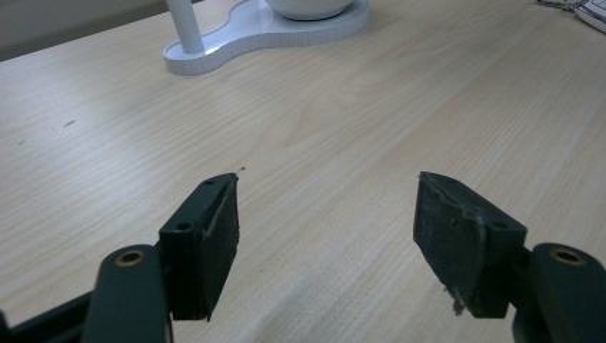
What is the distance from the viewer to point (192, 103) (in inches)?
9.77

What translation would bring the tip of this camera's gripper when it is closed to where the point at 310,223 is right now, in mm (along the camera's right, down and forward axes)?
(-6, 19, 44)

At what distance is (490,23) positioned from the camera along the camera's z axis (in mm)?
330

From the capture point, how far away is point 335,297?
0.424 feet

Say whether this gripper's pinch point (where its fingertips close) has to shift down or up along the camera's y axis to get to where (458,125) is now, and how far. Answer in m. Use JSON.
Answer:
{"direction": "up", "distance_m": 0.039}

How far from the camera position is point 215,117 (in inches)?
9.12

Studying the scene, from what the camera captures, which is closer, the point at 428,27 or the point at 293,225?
the point at 293,225

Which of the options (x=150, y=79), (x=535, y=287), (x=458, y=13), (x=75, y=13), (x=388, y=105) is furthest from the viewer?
(x=75, y=13)

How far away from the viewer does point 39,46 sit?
1.206 metres

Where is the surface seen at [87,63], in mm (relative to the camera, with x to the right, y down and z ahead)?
(-225, -113, 321)

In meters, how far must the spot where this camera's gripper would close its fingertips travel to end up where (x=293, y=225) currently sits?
0.050

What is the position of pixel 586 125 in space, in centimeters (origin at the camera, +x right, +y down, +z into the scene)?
(18.5, -3.1, 20.1)

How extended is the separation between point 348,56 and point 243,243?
8.44 inches

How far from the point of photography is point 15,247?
157 mm

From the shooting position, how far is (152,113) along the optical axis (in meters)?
0.241

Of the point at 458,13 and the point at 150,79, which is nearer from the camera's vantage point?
the point at 150,79

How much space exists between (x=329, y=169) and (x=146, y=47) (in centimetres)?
28.0

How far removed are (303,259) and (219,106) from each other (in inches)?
5.94

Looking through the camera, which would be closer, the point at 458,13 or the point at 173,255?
the point at 173,255

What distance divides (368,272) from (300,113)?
0.130 m

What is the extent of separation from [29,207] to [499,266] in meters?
0.228

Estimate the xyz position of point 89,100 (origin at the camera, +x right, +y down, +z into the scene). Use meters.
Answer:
(-0.182, -0.061, 0.263)

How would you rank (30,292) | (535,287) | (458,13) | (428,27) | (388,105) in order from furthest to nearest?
(458,13), (428,27), (388,105), (30,292), (535,287)

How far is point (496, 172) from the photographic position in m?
0.176

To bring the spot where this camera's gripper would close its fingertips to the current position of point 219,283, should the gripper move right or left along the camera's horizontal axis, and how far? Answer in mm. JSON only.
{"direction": "left", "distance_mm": 31}

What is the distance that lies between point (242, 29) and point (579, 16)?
345 millimetres

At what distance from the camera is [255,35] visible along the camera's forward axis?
30.8 centimetres
